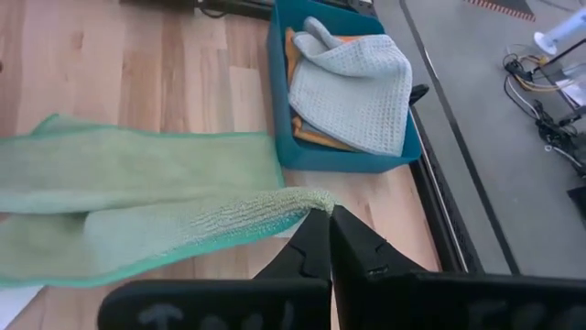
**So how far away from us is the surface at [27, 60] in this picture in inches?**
Looks like 12.7 in.

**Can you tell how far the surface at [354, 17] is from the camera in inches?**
Close to 18.1 in.

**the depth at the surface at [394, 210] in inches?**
Depth: 16.5 in.

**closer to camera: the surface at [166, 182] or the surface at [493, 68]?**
The nearer one is the surface at [166, 182].

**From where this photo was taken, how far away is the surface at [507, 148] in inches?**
81.3 in.

